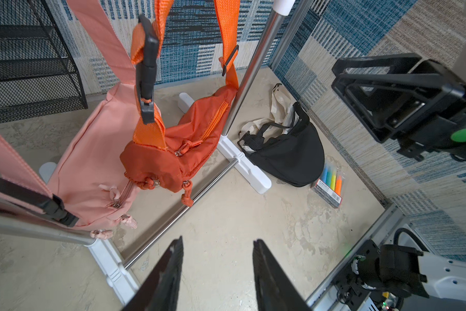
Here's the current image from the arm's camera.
- how far is the strap at [88, 11] off the gripper centerline, left or right?
- 5.0 inches left
- Alignment to the black buckle at [231, 55], two components please: lateral and vertical.
- 0.8 inches right and 3.6 inches up
- How much farther forward along the approach axis is the black buckle at [231, 55] than the fingertips?
- 9.5 inches
- Lateral shift needed to align the end effector with the pink bag at [92, 186]?
- 8.5 inches left
